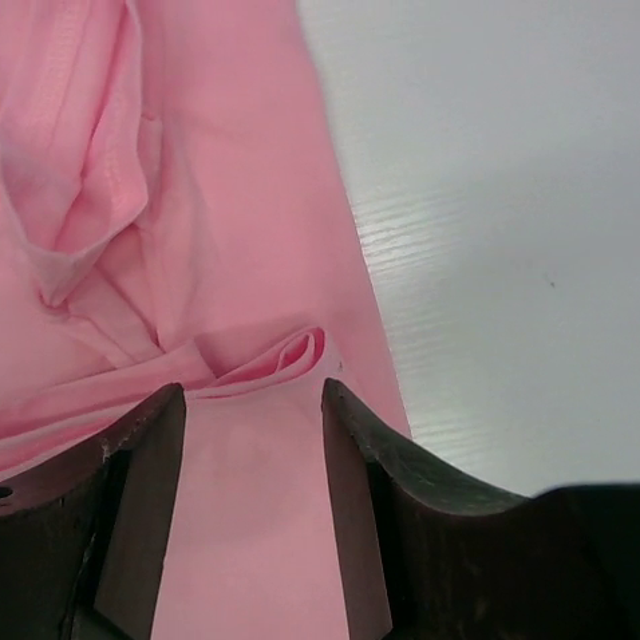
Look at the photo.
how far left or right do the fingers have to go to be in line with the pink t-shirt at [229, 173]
Left 13 millimeters.
